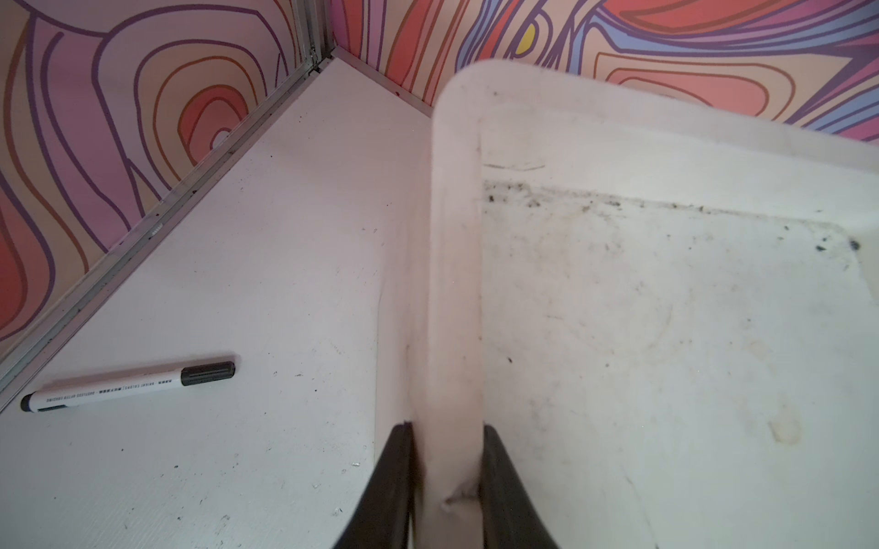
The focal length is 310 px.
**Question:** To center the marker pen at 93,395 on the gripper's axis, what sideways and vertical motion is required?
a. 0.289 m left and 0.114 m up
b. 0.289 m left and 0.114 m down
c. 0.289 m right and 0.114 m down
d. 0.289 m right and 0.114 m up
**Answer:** b

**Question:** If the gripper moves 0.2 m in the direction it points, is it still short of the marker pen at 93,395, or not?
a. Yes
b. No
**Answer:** b

